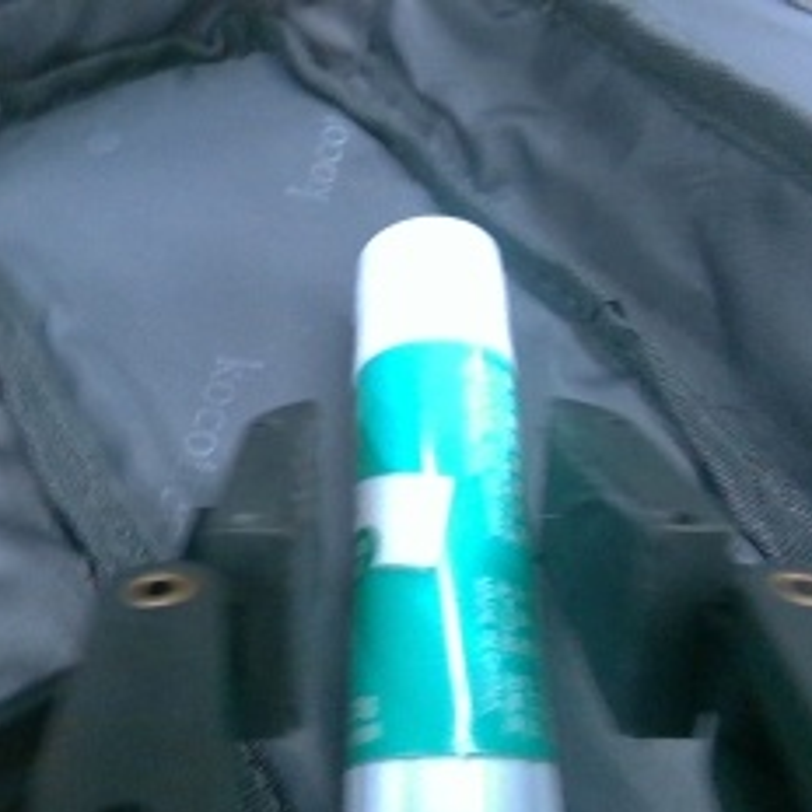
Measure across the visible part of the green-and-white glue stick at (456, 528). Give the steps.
Real size ≈ 1.9 cm
Edges: (358, 528), (526, 528)
Size in pixels = 526 - 358 = 168 px
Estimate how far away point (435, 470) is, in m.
0.086
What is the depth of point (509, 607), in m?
0.080
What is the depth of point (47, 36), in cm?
15.6
